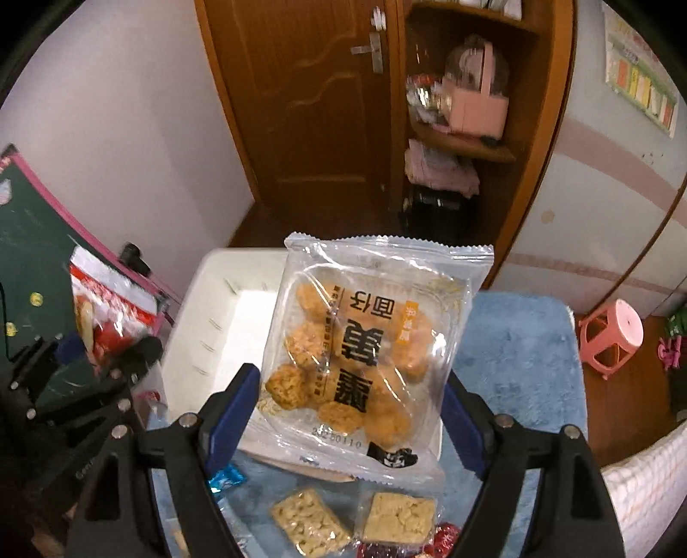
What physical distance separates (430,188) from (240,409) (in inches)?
40.41

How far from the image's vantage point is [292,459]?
0.202 metres

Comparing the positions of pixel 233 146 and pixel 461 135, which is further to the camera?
pixel 233 146

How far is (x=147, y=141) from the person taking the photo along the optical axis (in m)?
0.647

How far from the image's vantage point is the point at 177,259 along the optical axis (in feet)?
3.211

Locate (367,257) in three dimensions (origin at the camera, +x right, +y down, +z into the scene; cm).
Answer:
(1.1, -1.7, 11.9)

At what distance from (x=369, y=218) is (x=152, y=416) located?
1404 mm

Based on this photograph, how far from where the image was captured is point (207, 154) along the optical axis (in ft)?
3.341

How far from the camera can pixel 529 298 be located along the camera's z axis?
0.356 metres

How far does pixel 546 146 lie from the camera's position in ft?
1.405

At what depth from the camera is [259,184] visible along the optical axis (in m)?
1.481

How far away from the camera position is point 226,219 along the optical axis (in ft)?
4.268

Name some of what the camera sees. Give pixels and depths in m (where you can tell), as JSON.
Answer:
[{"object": "blue cloth", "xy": [515, 344], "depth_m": 0.320}, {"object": "pink stool", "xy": [614, 335]}]

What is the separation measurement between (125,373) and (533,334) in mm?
466

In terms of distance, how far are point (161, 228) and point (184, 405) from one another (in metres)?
0.875

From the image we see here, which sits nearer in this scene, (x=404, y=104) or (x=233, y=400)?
(x=233, y=400)

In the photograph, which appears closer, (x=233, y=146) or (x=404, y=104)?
(x=404, y=104)

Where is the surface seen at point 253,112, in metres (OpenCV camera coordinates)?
(-0.471, -0.954, 1.068)
